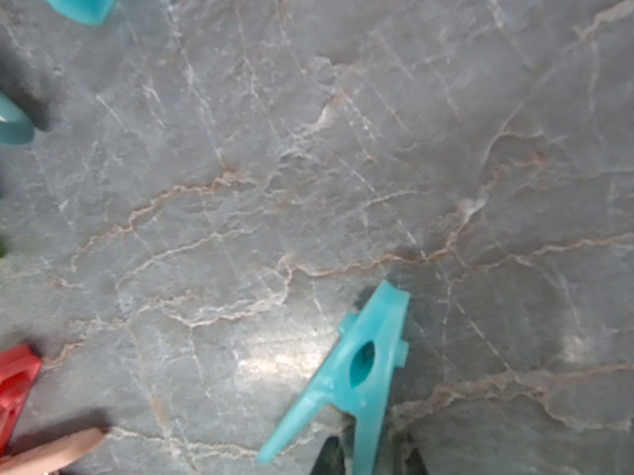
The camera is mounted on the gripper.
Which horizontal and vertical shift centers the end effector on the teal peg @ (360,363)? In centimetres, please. left by 0.1, then up by 2.6
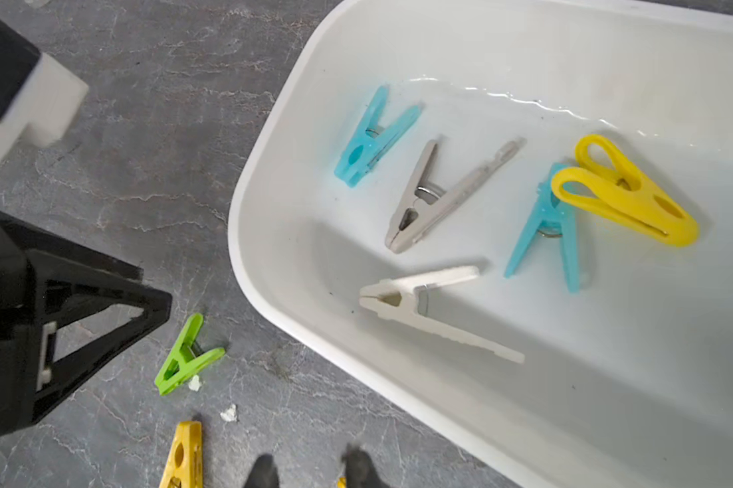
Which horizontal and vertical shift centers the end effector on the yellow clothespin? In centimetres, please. right by 13.1, then up by 1.6
